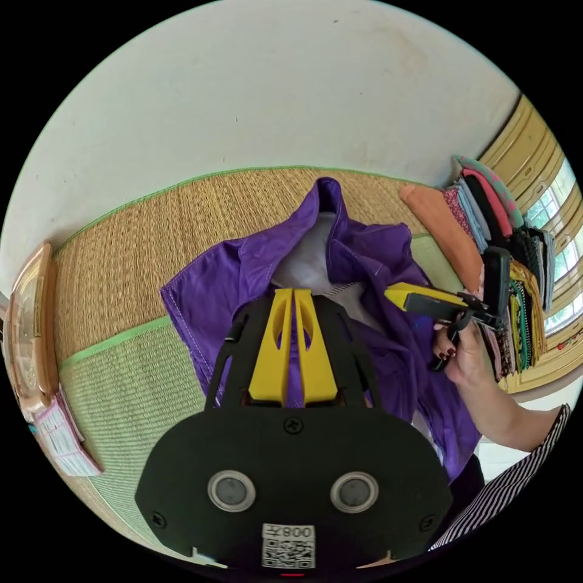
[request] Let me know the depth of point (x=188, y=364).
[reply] 189 millimeters
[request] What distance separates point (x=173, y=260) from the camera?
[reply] 227 millimeters
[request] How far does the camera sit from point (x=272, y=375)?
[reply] 69 millimeters
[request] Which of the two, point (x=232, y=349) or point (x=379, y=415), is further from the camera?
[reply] Point (x=232, y=349)
